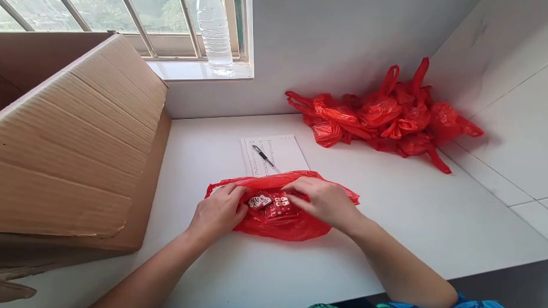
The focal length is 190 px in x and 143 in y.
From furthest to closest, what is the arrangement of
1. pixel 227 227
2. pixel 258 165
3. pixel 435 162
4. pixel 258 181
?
pixel 435 162, pixel 258 165, pixel 258 181, pixel 227 227

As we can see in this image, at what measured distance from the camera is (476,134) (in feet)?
1.443

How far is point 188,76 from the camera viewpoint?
1.997 feet

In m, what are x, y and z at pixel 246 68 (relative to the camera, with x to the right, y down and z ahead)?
(-0.080, -0.331, 0.539)

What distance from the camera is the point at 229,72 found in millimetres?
513

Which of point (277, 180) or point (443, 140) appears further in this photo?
point (443, 140)

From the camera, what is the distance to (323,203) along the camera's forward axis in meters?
0.283

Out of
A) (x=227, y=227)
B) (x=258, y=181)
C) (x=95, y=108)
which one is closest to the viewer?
(x=95, y=108)

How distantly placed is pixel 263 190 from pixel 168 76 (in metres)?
0.594

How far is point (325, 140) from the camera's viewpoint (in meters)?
0.530

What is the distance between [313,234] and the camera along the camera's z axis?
0.333 metres

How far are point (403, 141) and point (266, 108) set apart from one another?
0.436 metres

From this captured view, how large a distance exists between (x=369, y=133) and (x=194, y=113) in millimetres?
572

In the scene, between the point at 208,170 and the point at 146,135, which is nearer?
the point at 146,135

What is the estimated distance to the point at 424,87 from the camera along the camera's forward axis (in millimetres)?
553

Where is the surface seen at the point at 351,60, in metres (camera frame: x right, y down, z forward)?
(0.243, -0.385, 0.580)

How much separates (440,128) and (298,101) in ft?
1.231

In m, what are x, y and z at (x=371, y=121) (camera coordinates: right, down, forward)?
(0.258, -0.112, 0.494)

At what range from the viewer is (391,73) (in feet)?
1.589

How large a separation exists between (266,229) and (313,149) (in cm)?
36.4

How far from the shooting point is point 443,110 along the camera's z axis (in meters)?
0.467

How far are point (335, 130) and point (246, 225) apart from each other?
1.252 feet

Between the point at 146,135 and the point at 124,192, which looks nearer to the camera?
the point at 124,192
